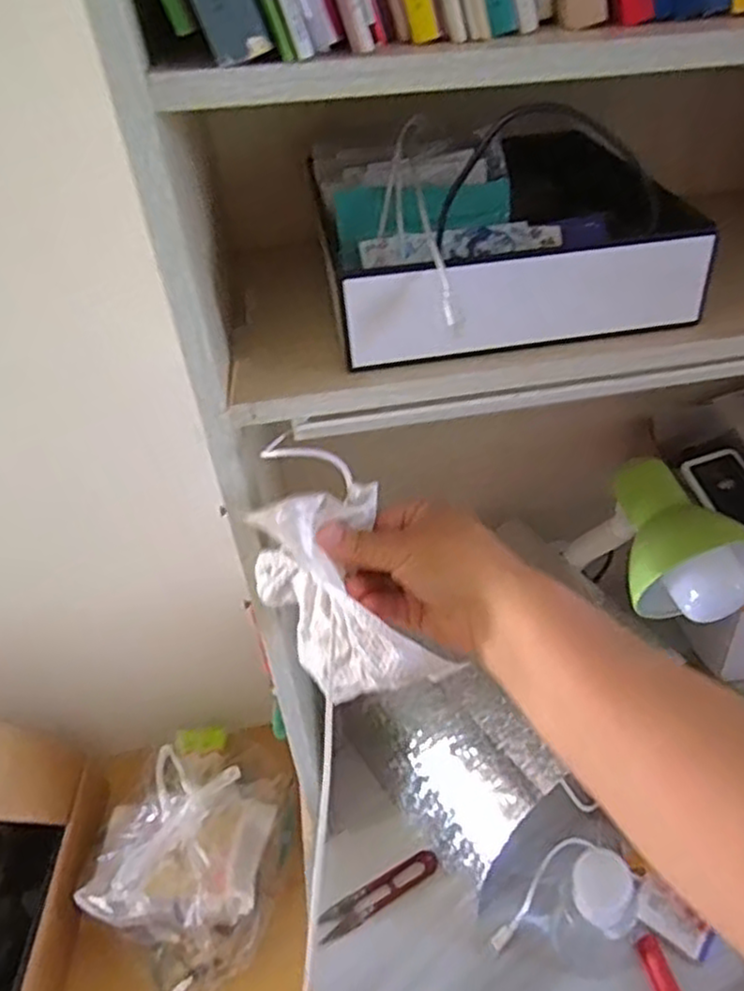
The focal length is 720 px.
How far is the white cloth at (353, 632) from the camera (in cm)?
39.3
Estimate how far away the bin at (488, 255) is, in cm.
45.6
